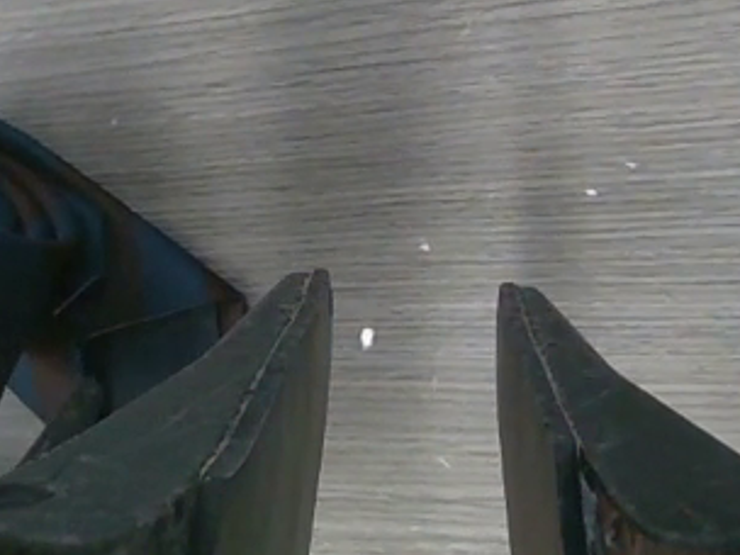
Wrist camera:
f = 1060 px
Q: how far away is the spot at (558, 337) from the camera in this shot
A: Measured from the camera, the spot at (558, 337) is 12.0 centimeters away.
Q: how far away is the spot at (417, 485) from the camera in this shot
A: Measured from the camera, the spot at (417, 485) is 28.0 centimeters away.
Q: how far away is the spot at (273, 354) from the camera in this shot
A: Measured from the camera, the spot at (273, 354) is 11.4 centimeters away.
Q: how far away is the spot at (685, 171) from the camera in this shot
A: Measured from the camera, the spot at (685, 171) is 24.6 centimeters away.
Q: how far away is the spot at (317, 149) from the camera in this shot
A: Measured from the camera, the spot at (317, 149) is 28.0 centimeters away.
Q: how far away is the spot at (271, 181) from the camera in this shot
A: Measured from the camera, the spot at (271, 181) is 28.6 centimeters away.
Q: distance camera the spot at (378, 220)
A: The camera is separated from the spot at (378, 220) by 27.6 centimeters.
